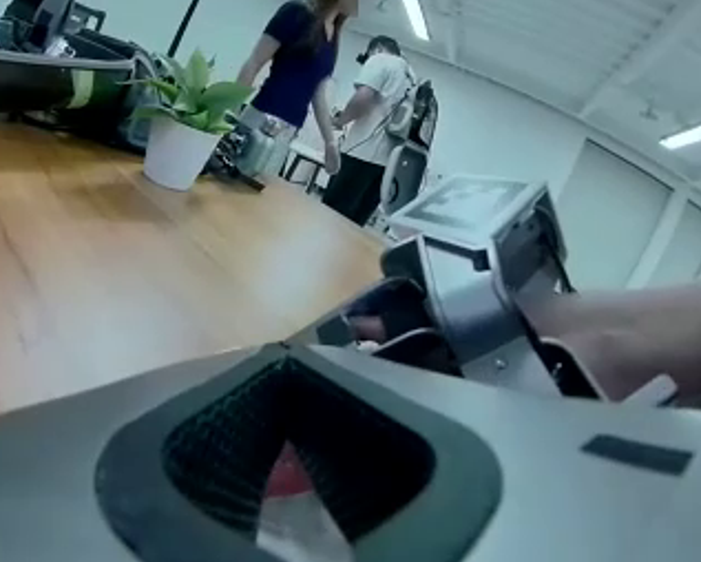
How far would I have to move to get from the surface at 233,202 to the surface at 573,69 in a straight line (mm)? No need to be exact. 4128 mm
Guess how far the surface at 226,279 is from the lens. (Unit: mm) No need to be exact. 318 mm
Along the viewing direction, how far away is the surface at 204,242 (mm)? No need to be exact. 351 mm
